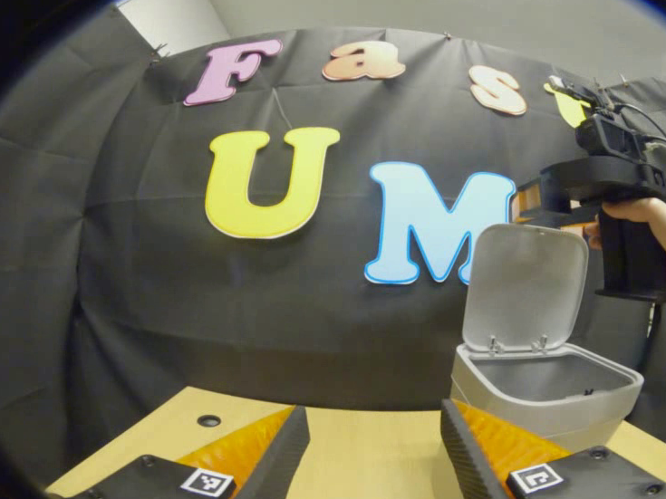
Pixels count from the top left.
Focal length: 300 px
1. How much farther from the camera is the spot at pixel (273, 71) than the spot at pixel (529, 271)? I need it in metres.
0.363
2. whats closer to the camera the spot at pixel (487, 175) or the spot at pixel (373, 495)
spot at pixel (373, 495)
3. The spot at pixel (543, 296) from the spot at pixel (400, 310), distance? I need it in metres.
0.347
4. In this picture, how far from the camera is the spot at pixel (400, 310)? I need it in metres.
0.662
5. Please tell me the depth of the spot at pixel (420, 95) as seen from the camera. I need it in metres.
0.703
